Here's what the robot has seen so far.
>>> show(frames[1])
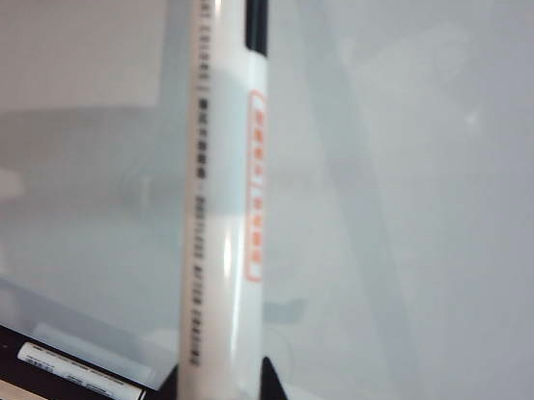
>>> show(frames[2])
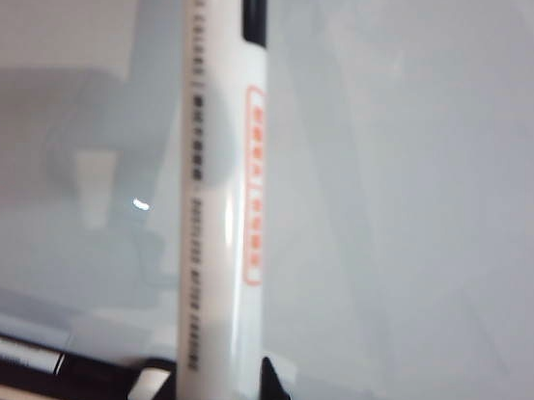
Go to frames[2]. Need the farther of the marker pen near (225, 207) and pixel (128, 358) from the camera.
pixel (128, 358)
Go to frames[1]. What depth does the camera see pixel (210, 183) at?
7.8 centimetres
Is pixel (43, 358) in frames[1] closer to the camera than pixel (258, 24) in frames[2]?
no
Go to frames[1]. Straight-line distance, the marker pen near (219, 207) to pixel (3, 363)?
37.0 centimetres
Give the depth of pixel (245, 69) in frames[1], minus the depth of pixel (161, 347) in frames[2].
-24.3 centimetres
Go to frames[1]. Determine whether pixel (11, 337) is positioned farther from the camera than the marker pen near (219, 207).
yes
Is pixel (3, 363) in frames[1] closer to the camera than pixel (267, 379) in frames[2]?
no
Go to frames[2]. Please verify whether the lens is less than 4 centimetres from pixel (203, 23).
no
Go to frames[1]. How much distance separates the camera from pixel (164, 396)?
8.4 centimetres
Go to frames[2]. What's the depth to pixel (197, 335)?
8.0 centimetres
